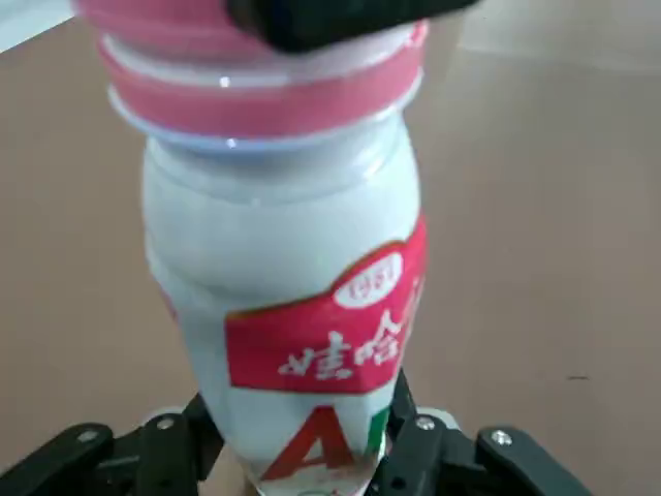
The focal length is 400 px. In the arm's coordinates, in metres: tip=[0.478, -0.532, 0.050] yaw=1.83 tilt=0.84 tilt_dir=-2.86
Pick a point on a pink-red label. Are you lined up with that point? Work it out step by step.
Pink-red label: at (331, 331)
Going straight down, the gripper lands at: (319, 426)
Error right in the image ≈ 0.012 m
Error up in the image ≈ -0.031 m (measured in the arm's xy plane; from this camera angle, the point appears above the landing spot)
Image right, in the arm's axes = (cos(yaw), sin(yaw)) = (cos(1.83), sin(1.83)) = (-0.256, 0.967)
Image up, in the arm's axes = (-sin(yaw), cos(yaw)) = (-0.967, -0.256)
Move = error right × image right + error up × image up = 0.012 × (-0.256, 0.967) + (-0.031) × (-0.967, -0.256) = (0.027, 0.020) m
Target = tip + move = (0.478, -0.532) + (0.027, 0.020) = (0.505, -0.512) m
Distance to move = √(0.027² + 0.020²) = 0.034 m
Lined up (within 0.02 m)? 0.034 ≥ 0.02, so no
